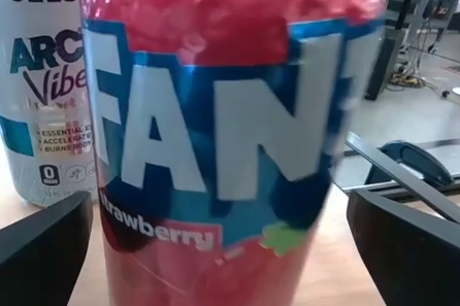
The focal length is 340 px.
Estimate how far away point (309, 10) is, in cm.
5.0
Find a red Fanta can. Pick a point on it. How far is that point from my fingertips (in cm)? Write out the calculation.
Where the fingertips would meet: pixel (220, 208), depth ≈ 11.0 cm
Red Fanta can: pixel (229, 147), depth ≈ 5.9 cm
Ahead = object depth - fingertip depth = 5.9 - 11.0 = -5.1 cm
Right of the fingertips ≈ -0.3 cm
Down from the fingertips ≈ -1.9 cm
Straight-line distance = √(ahead² + right² + down²) = √((-5.1)² + (-0.3)² + (-1.9)²) = 5.5 cm
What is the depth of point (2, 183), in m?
0.182
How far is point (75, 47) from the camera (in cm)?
12.5
